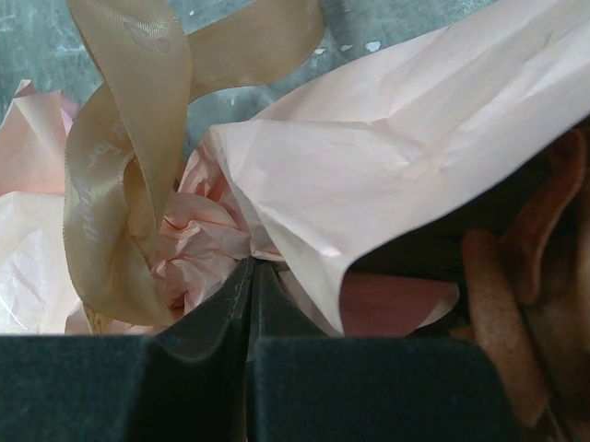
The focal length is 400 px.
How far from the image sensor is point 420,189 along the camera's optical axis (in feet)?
0.218

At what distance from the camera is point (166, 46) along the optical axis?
4.41 inches

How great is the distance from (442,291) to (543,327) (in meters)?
0.025

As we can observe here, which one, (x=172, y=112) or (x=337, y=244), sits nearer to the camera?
(x=337, y=244)

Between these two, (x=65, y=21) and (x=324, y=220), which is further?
(x=65, y=21)

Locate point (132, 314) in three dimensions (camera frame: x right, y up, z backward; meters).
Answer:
(-0.054, -0.031, -0.128)

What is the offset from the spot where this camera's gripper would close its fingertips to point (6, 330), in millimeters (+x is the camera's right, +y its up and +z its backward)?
(-117, -32, -25)

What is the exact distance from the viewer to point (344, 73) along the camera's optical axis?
0.391 feet

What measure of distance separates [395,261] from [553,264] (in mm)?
37

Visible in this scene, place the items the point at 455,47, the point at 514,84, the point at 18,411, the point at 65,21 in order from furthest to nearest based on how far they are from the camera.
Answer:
the point at 65,21, the point at 455,47, the point at 514,84, the point at 18,411

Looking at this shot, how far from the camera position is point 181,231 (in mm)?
135

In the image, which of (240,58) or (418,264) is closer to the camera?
(418,264)

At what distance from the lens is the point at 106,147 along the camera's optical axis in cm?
11.6

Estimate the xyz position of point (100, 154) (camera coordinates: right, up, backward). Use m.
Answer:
(-0.058, 0.020, -0.115)

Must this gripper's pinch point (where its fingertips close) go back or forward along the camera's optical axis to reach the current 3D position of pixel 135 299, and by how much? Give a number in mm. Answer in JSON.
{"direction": "back", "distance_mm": 21}

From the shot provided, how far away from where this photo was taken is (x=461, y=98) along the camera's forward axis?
0.253 feet

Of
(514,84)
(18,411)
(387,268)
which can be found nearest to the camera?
(18,411)

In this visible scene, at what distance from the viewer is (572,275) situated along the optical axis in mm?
81

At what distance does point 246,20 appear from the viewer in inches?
5.19

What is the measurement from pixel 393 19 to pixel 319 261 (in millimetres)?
97

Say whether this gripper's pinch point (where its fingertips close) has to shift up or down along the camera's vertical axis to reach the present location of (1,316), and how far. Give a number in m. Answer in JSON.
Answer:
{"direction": "down", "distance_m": 0.026}

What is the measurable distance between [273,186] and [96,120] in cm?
6.9

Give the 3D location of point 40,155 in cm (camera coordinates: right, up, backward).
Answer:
(-12.5, 3.2, -18.7)

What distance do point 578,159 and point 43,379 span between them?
0.308 feet

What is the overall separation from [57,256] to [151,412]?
16.4cm

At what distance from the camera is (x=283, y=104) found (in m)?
0.129

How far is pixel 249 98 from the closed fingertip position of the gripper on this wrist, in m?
0.069
